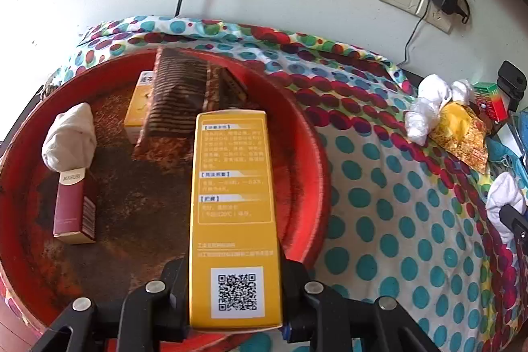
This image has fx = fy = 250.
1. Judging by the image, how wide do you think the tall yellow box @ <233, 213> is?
about 30 millimetres
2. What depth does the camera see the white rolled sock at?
about 194 millimetres
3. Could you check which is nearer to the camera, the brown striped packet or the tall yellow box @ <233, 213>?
the tall yellow box
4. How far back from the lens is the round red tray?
about 201 millimetres
